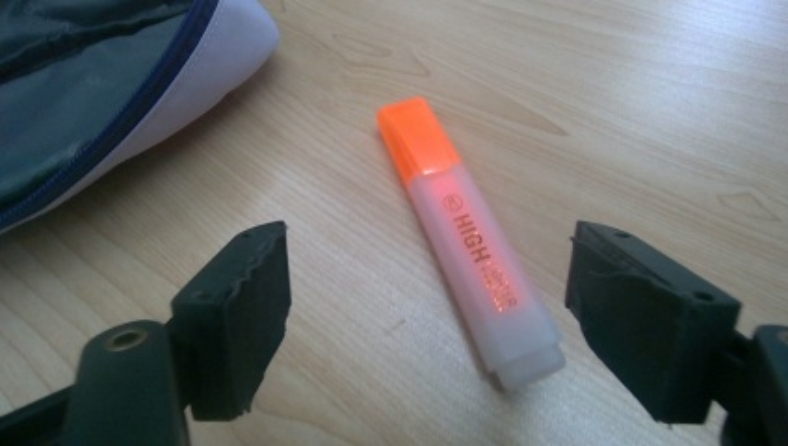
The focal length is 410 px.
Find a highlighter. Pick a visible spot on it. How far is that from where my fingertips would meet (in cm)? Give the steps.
Where the fingertips would meet: pixel (425, 246), depth ≈ 11.2 cm
Highlighter: pixel (474, 251), depth ≈ 13.8 cm
Forward = object depth − fingertip depth = 13.8 − 11.2 = 2.6 cm
Right of the fingertips ≈ 1.9 cm
Down from the fingertips ≈ 0.3 cm
Total distance = √(forward² + right² + down²) = √(2.6² + 1.9² + 0.3²) = 3.2 cm
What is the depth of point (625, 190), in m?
0.164
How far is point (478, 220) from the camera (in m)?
0.144
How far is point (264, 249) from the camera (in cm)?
8.3
